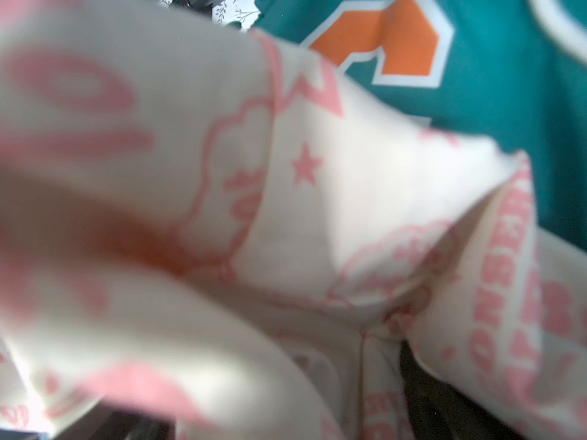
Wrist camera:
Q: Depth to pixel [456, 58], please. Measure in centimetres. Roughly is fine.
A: 8cm
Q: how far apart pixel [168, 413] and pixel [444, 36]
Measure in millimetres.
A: 127mm
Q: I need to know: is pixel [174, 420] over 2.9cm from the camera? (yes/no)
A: yes
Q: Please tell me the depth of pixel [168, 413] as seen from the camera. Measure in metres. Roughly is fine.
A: 0.06m
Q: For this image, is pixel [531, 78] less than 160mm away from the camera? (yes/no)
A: yes
